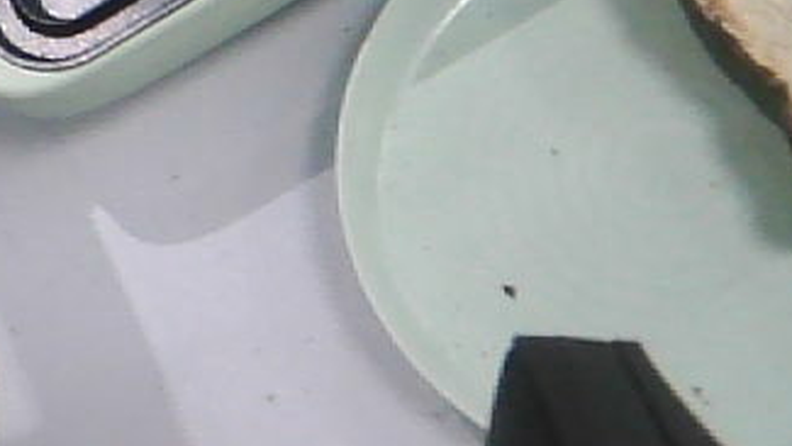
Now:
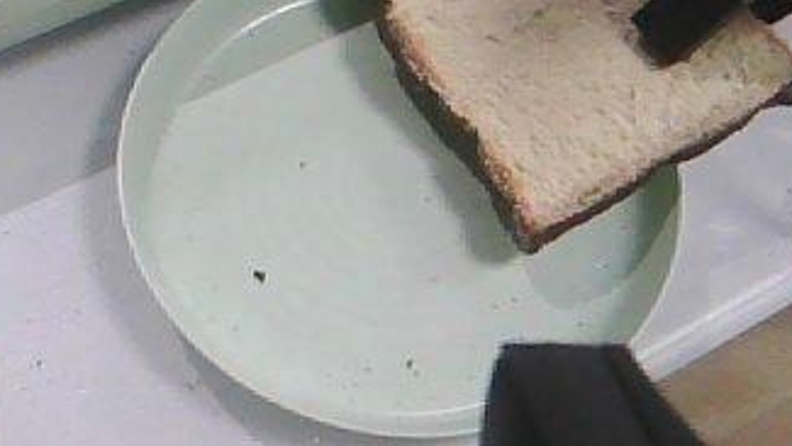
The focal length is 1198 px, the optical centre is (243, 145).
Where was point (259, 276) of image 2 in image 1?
[509, 291]
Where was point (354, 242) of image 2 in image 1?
[625, 243]
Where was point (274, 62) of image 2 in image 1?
[514, 24]
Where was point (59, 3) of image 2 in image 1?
[256, 0]
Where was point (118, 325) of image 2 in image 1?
[356, 352]
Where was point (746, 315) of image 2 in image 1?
out of view
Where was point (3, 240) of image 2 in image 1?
[226, 260]
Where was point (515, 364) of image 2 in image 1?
on the gripper
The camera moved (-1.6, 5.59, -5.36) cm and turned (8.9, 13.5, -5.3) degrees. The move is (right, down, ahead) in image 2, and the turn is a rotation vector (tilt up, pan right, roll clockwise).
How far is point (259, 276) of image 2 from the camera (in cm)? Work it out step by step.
In image 1: (509, 291)
Lens distortion: small
Without the rotation = (509, 291) rotated by (-8.9, -13.5, 5.3) degrees = (203, 491)
Shift in y = 491 - 276 = 215 px
Pixels from centre = 491 - 145 = 346 px
Depth = (focal length · move down - pixels from centre · move ahead) / shift = (1198 · 5.59 - 346 · (-5.36)) / 215 = (6696.82 - (-1854.56)) / 215 = 8551.38 / 215 = 39.8 cm
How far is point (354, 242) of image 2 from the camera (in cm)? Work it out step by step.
In image 1: (625, 243)
Lens distortion: small
Without the rotation = (625, 243) rotated by (-8.9, -13.5, 5.3) degrees = (318, 448)
Shift in y = 448 - 242 = 206 px
Pixels from centre = 448 - 145 = 303 px
Depth = (focal length · move down - pixels from centre · move ahead) / shift = (1198 · 5.59 - 303 · (-5.36)) / 206 = (6696.82 - (-1624.08)) / 206 = 8320.9 / 206 = 40.4 cm
